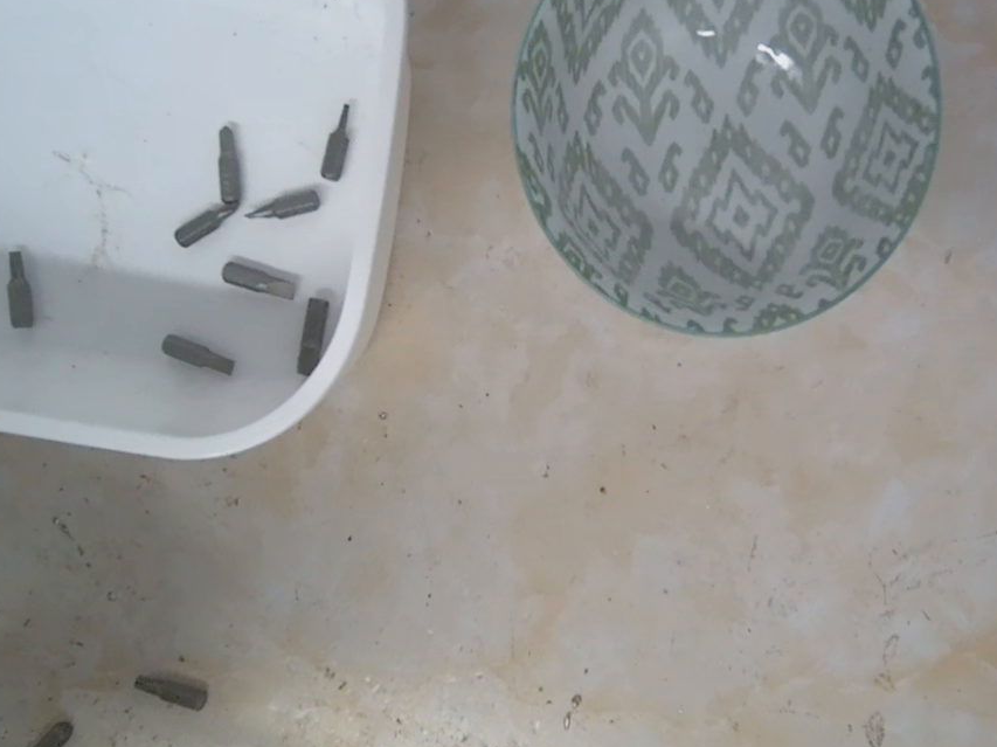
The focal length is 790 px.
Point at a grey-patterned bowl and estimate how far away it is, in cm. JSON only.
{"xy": [724, 105], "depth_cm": 26.4}
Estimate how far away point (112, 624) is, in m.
0.278
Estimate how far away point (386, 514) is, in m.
0.275
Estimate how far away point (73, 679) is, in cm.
27.8
